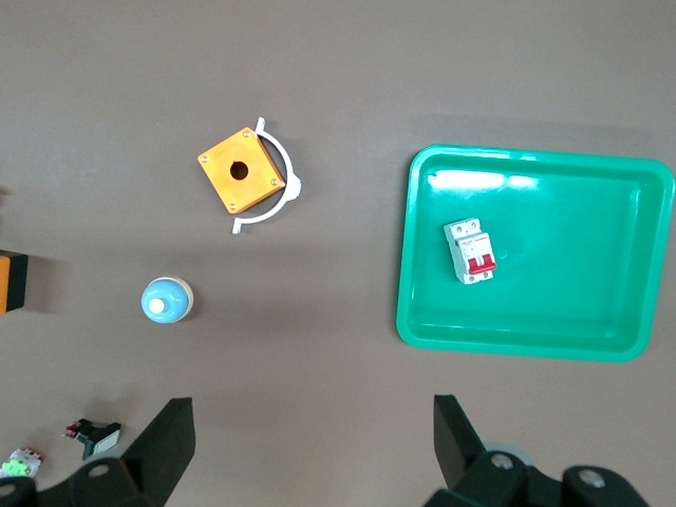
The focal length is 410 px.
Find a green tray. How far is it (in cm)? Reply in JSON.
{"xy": [576, 224], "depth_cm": 53.8}
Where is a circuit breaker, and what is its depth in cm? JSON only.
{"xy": [475, 264], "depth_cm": 47.9}
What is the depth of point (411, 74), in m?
0.52
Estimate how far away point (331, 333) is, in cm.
56.6
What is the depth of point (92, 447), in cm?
54.6
